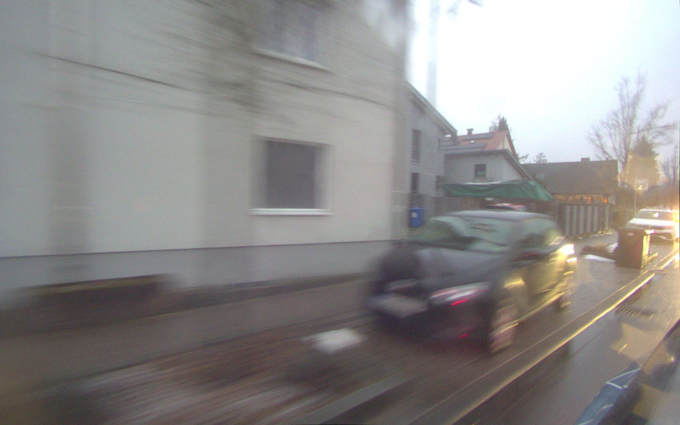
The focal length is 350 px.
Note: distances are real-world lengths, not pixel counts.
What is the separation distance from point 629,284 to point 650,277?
144 centimetres

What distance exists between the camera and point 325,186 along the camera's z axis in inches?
279

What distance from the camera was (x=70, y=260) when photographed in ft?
16.0

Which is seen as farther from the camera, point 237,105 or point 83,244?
point 83,244

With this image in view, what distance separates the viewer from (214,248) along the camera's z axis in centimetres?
593

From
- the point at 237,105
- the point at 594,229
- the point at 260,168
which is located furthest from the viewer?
the point at 594,229

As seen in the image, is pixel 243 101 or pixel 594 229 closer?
pixel 243 101

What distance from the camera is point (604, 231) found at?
21.2 m

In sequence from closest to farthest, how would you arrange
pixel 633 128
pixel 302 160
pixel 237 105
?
pixel 237 105 → pixel 302 160 → pixel 633 128

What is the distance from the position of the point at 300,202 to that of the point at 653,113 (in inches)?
465

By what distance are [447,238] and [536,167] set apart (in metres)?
56.1

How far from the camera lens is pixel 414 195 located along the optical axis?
2089 cm

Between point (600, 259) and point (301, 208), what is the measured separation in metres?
9.14

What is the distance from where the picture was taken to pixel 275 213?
6450 mm

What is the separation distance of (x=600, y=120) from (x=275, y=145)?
38.6ft

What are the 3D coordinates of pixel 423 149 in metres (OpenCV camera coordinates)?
(6.31, -4.05, 25.19)

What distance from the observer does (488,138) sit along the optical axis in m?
40.6

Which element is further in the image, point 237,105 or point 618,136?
point 618,136

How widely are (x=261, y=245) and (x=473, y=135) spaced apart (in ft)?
136

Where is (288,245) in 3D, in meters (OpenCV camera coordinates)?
(-0.88, 0.68, 6.63)

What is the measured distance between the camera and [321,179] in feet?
23.2

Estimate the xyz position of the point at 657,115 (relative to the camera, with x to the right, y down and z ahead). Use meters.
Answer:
(9.90, -2.76, 10.83)

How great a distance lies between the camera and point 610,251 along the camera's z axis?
11.2 meters
